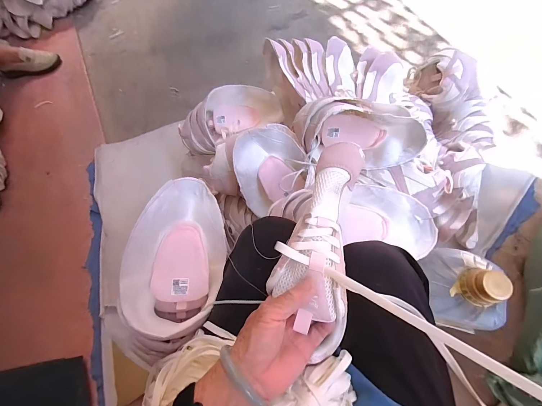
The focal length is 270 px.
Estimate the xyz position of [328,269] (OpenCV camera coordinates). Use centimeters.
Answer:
(6.0, 6.9, 27.4)

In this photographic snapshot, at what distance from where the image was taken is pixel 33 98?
101.8 centimetres

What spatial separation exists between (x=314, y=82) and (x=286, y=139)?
0.144 metres

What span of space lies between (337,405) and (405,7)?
1548 millimetres

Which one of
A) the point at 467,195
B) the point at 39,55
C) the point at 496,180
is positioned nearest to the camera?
the point at 467,195

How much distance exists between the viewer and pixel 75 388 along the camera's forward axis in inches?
23.06

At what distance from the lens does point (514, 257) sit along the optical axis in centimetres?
73.0

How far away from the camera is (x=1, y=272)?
31.95 inches

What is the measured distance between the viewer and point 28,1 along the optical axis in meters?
1.175

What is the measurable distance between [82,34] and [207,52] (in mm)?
598

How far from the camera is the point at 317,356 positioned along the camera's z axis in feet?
0.963

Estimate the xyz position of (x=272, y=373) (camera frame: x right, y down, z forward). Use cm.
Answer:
(0.1, 15.7, 24.4)

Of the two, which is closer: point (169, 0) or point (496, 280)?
point (496, 280)

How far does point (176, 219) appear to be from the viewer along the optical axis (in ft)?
1.426

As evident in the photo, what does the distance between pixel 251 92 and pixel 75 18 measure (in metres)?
1.169

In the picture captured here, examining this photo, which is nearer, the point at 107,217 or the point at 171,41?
the point at 107,217

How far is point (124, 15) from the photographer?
1274 mm

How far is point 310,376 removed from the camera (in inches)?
11.15

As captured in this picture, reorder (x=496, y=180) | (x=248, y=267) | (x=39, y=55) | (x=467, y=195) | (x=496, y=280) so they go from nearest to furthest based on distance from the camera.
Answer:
(x=248, y=267) < (x=496, y=280) < (x=467, y=195) < (x=496, y=180) < (x=39, y=55)

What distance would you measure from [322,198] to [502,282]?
12.26 inches

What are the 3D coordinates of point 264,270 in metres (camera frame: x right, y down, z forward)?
(-0.008, 0.083, 0.328)

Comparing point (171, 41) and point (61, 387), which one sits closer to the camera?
point (61, 387)

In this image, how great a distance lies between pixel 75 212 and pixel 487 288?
1.137 m
